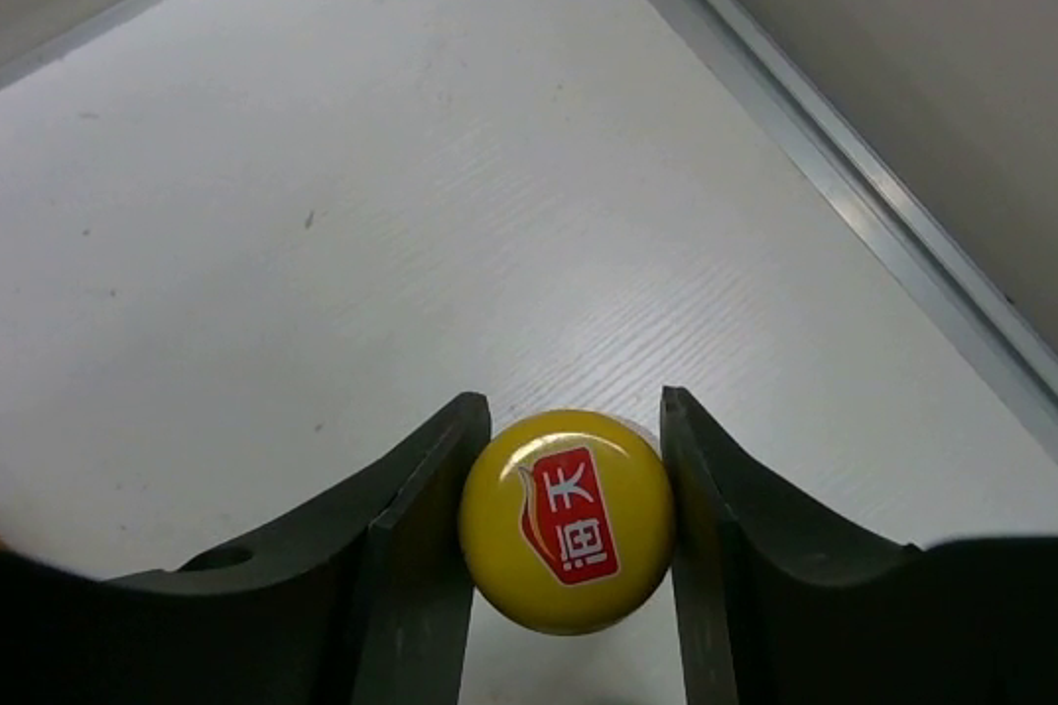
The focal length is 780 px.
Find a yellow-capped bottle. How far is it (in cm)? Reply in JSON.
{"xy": [566, 520], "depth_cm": 10.5}
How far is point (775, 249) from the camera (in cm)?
33.6
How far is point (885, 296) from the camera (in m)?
0.330
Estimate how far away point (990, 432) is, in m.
0.314
